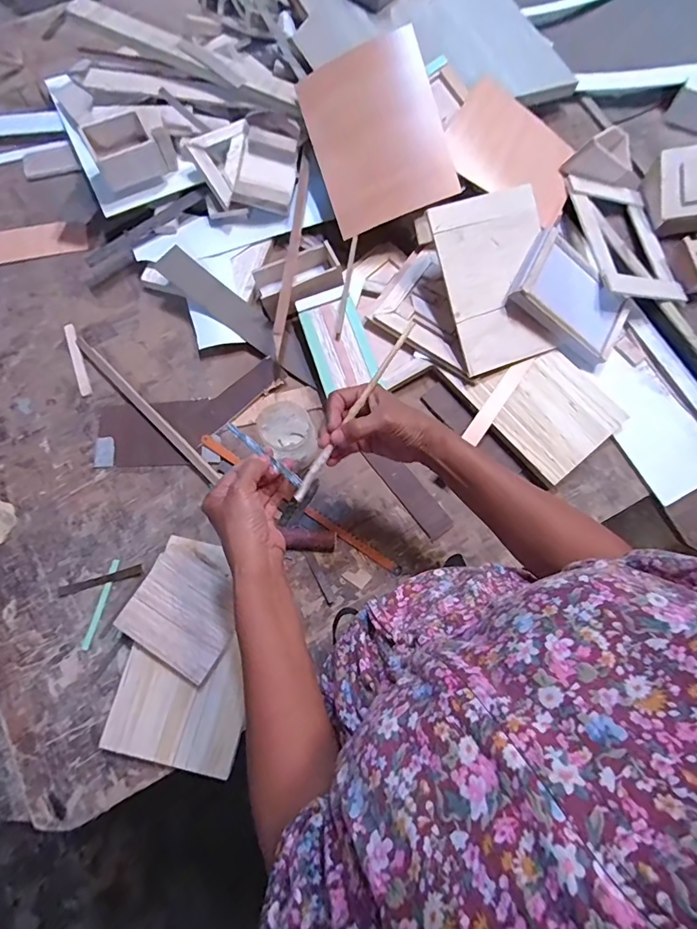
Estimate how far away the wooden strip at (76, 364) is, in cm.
61.4
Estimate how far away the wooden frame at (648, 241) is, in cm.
62.3
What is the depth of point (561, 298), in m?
0.575
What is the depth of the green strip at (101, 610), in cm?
53.4
